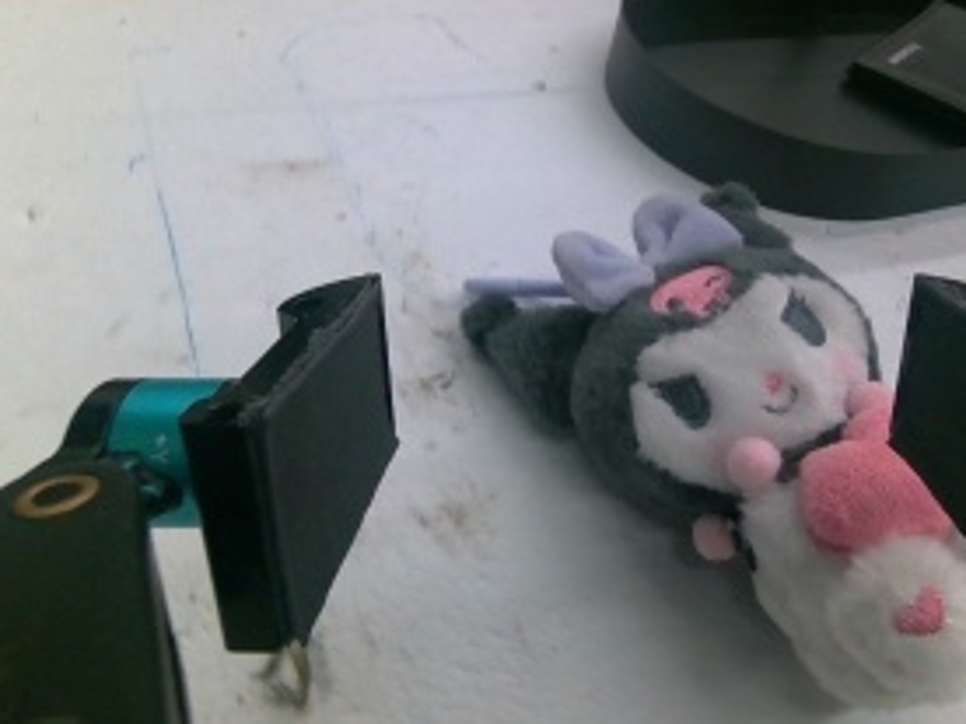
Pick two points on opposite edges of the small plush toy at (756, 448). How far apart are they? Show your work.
True size ~ 5.8 cm
Endpoints: (679, 525), (870, 335)
Apparent size = sqrt((870 - 679)**2 + (525 - 335)**2) = 269 px
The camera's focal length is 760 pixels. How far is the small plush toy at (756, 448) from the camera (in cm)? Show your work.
Depth = focal length * true size / apparent size = 760 * 5.8 / 269 = 16.4 cm
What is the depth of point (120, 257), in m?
0.207
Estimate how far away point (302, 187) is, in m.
0.240
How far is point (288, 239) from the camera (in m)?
0.223
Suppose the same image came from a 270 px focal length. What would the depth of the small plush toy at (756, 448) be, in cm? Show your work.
Depth = focal length * true size / apparent size = 270 * 5.8 / 269 = 5.8 cm
